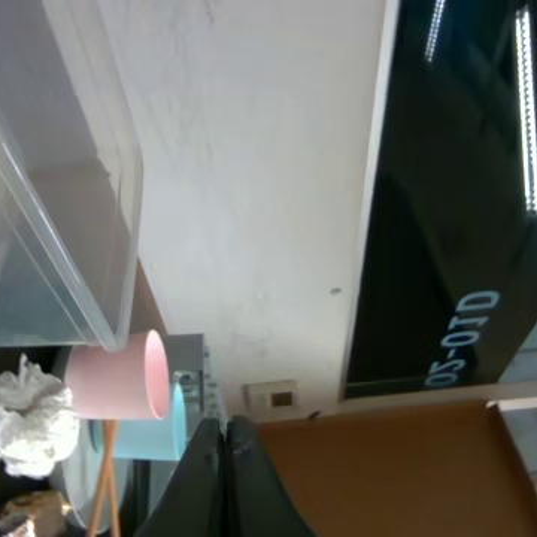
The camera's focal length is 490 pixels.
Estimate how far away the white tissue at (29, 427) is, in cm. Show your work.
Physical size: about 7.1 cm
Opposite edges: (26, 475), (35, 365)
Apparent size = sqrt((35 - 26)^2 + (475 - 365)^2) = 110 px
Distance from the camera = focal length * physical size / apparent size = 490 * 7.1 / 110 = 31.6 cm
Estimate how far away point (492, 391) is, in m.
1.26
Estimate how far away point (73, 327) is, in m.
0.24
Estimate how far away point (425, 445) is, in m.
1.16
